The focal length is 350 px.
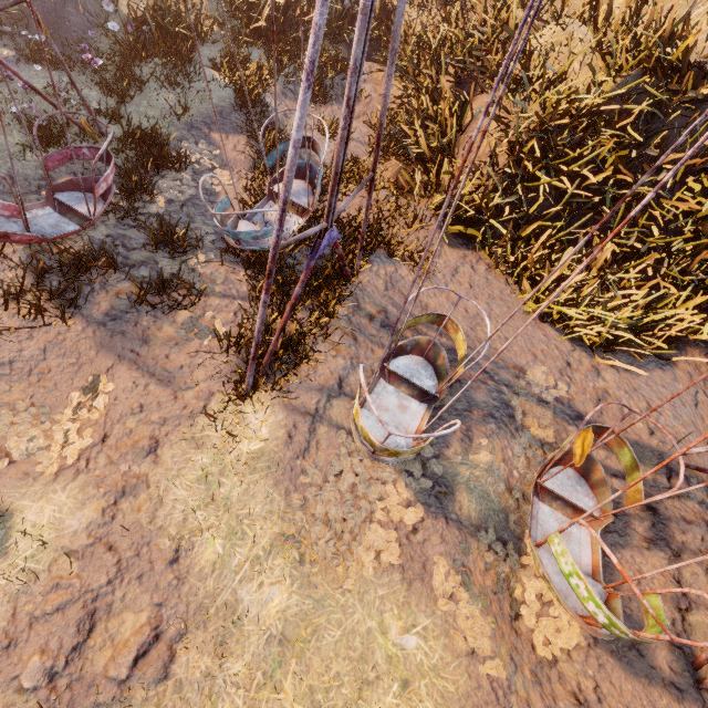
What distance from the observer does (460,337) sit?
16.4 feet

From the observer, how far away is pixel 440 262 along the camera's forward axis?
7238 mm

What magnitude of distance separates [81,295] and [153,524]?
11.8 ft

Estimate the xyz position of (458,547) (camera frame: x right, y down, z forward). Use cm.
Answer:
(125, 230, 422)

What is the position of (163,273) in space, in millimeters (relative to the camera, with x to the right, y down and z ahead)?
(-2889, -1214, 5359)

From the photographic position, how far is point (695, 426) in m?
6.17

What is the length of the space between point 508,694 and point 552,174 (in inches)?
317

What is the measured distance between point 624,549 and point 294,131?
6272 millimetres

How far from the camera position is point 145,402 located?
4383 millimetres

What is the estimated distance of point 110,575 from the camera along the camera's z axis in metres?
3.30

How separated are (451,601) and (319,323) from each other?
379 centimetres

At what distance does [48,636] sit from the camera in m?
2.99

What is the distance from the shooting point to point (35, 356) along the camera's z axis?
4.65m

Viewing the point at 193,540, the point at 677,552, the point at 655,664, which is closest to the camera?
the point at 193,540

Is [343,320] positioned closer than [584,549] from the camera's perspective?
No

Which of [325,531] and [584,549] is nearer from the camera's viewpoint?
[325,531]

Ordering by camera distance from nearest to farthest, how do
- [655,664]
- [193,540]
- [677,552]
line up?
[193,540] → [655,664] → [677,552]

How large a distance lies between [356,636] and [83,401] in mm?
4228

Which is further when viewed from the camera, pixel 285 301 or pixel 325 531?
pixel 285 301

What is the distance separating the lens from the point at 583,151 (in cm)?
675

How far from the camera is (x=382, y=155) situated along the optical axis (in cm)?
922

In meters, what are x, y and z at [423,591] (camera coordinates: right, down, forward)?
(0.77, 2.63, 3.92)

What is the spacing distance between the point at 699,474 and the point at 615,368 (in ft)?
6.43
